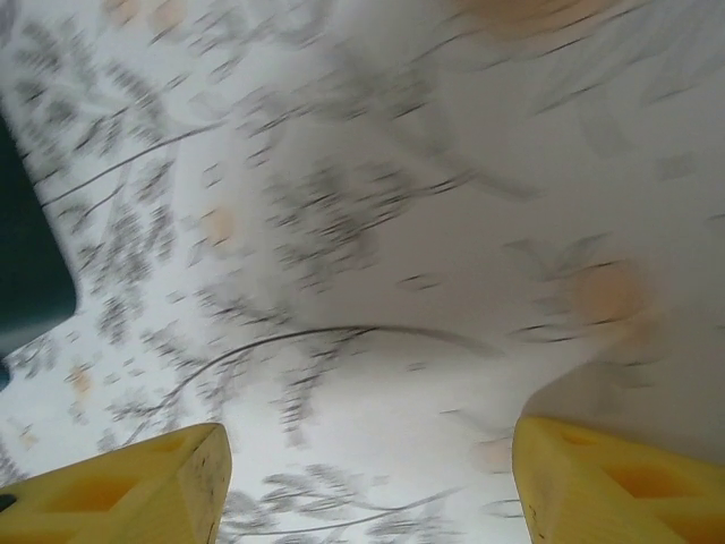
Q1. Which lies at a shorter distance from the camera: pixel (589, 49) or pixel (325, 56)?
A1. Looks like pixel (589, 49).

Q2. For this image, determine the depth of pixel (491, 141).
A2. Roughly 8.3 centimetres.

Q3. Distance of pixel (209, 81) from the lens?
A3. Somewhere near 11.0 centimetres.

